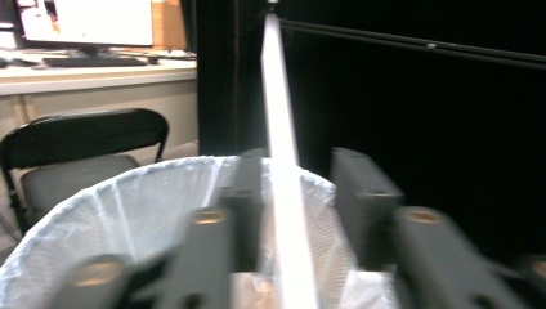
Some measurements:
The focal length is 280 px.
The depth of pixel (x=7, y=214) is 1.131 meters.
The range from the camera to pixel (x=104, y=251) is 0.218 meters.
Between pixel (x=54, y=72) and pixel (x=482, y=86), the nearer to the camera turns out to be pixel (x=482, y=86).
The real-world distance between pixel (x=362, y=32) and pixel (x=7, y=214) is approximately 1.624 meters.
